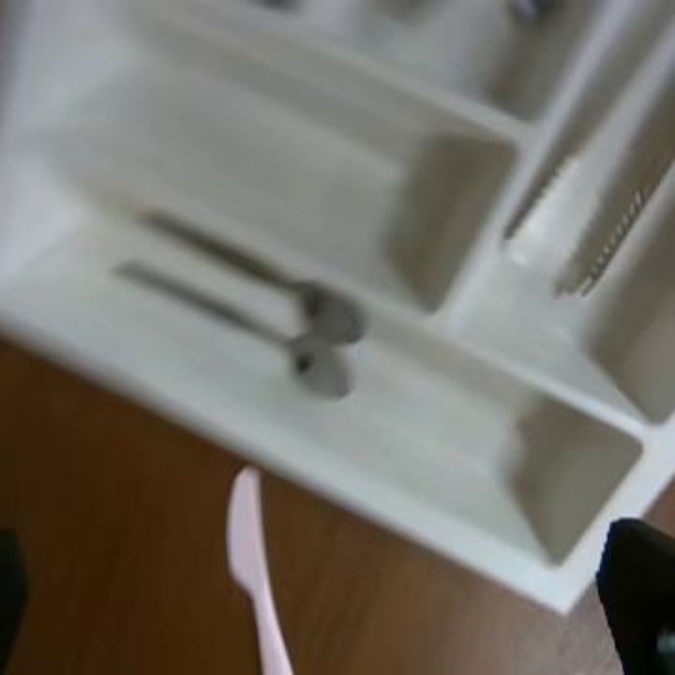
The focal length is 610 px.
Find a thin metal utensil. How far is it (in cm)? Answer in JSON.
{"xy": [334, 317], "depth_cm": 29.7}
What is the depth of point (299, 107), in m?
0.272
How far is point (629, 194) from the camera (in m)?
0.256
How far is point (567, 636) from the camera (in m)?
0.331
